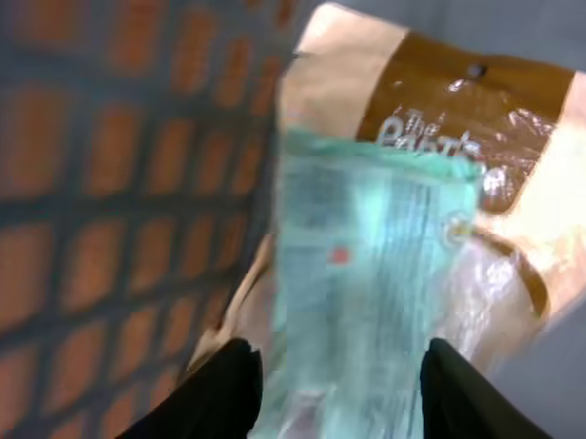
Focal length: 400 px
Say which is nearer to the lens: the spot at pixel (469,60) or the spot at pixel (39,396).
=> the spot at pixel (39,396)
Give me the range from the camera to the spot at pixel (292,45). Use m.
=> 0.177 m
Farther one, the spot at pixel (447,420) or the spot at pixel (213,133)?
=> the spot at pixel (213,133)
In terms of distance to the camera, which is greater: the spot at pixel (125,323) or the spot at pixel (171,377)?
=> the spot at pixel (171,377)
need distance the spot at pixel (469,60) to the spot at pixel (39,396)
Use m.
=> 0.195 m
